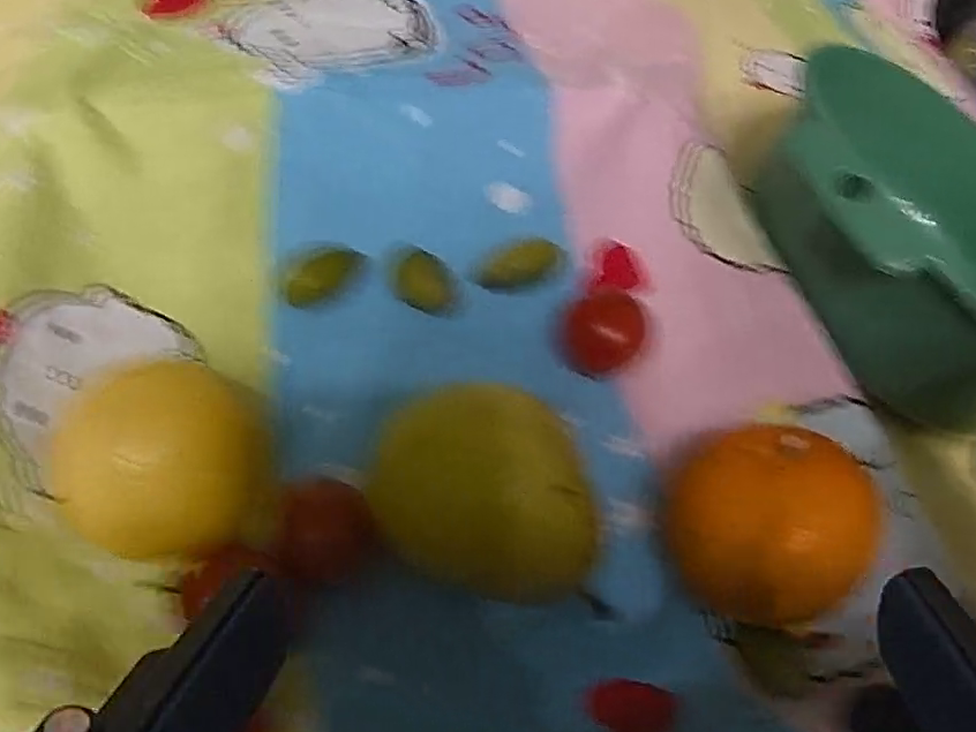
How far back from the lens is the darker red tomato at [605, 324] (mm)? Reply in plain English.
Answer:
The range from the camera to the darker red tomato at [605, 324] is 237mm.
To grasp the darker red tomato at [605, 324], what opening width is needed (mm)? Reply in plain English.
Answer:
To fit around the darker red tomato at [605, 324], the fingers should spread 30mm.
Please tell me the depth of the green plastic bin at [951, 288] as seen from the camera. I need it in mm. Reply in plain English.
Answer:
The depth of the green plastic bin at [951, 288] is 214mm.
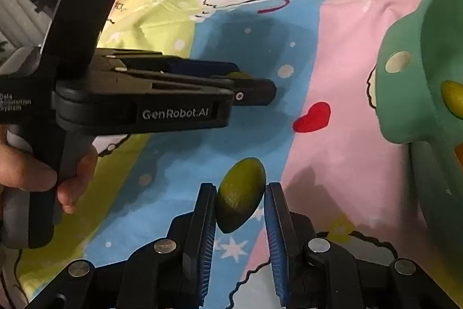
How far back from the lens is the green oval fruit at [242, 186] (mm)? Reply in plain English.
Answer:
The range from the camera to the green oval fruit at [242, 186] is 114mm.
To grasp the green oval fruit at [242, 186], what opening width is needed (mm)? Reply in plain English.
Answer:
To fit around the green oval fruit at [242, 186], the fingers should spread 18mm.
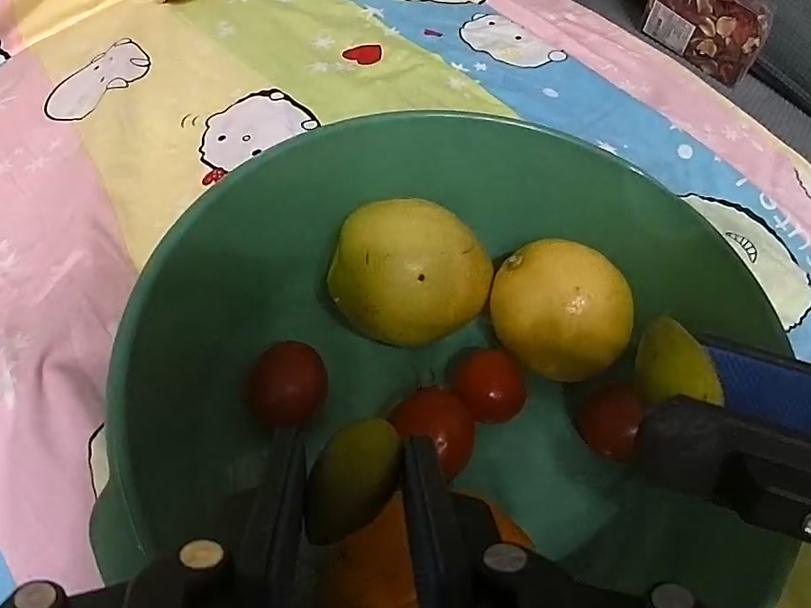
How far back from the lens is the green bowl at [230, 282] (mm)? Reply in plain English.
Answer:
The range from the camera to the green bowl at [230, 282] is 181mm.
